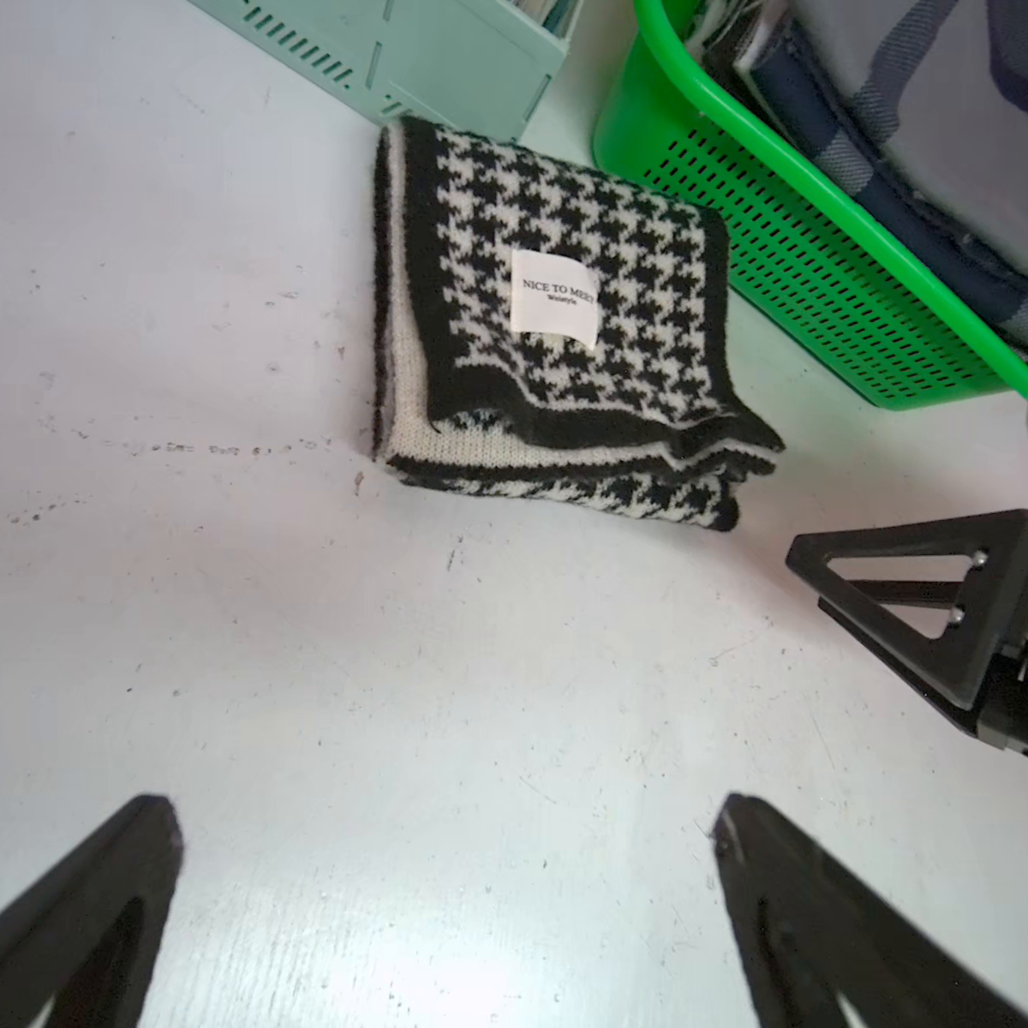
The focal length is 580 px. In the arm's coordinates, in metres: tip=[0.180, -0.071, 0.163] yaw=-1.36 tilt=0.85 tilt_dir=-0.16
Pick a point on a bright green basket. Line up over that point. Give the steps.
Bright green basket: pixel (827, 272)
Going straight down, the gripper lands at: (296, 757)
Offset right in the picture ≈ 0.291 m
Offset up in the picture ≈ 0.254 m
Picture right, in the arm's axes = (cos(yaw), sin(yaw)) = (cos(-1.36), sin(-1.36)) = (0.209, -0.978)
Picture up, in the arm's axes = (-sin(yaw), cos(yaw)) = (0.978, 0.209)
Move = offset right * picture right + offset up * picture up = 0.291 * (0.209, -0.978) + 0.254 * (0.978, 0.209) = (0.309, -0.232) m
Target = tip + move = (0.180, -0.071) + (0.309, -0.232) = (0.489, -0.303) m
Length of the move = sqrt(0.309^2 + (-0.232)^2) = 0.386 m
Lined up before moving (within 0.02 m)? 0.386 >= 0.02, so no
